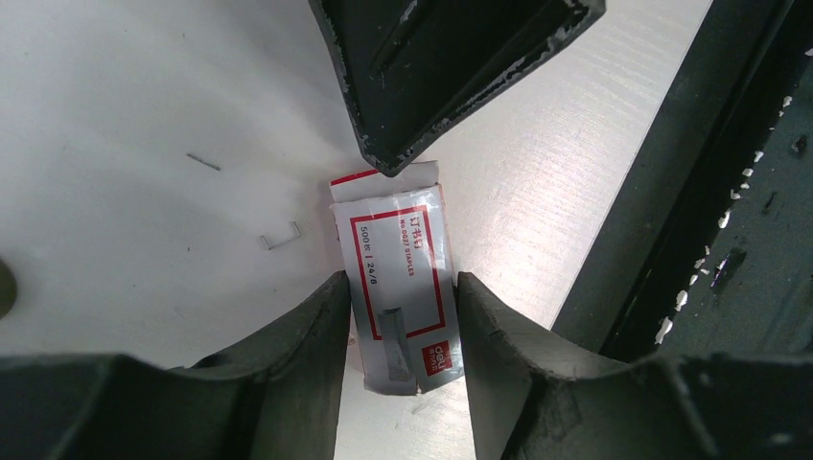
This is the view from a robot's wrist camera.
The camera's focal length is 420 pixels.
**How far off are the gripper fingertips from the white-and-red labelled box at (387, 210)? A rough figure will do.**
I'd put it at 3 centimetres.

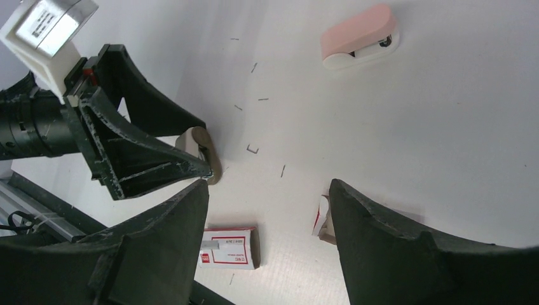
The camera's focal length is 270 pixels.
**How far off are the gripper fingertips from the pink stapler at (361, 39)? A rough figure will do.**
I'd put it at 15 centimetres.

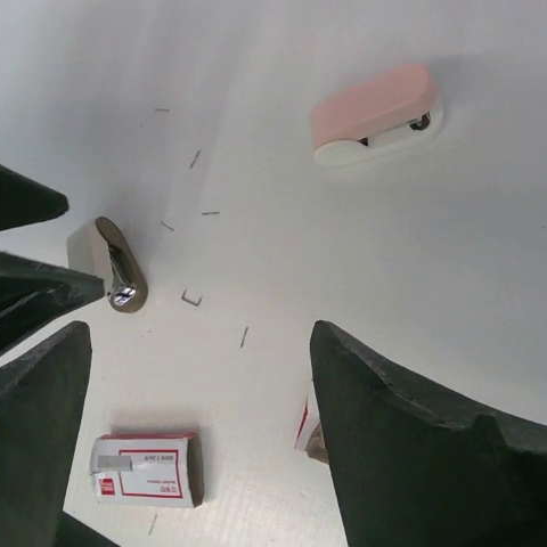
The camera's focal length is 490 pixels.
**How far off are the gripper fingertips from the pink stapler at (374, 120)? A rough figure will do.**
I'd put it at 15 centimetres.

